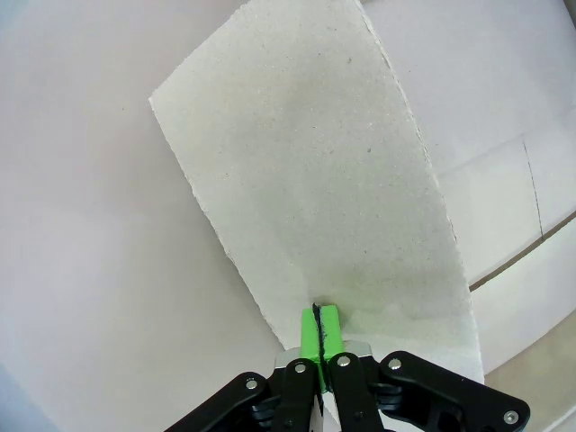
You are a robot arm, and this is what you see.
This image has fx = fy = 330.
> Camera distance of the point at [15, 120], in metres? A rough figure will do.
0.18 m
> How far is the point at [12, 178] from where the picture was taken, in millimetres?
199 mm
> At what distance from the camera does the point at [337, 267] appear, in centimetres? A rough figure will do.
14 cm
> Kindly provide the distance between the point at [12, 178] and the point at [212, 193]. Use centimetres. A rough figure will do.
19 cm
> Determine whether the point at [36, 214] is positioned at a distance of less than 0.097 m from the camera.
nope
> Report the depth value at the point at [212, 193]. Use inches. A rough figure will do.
7 in
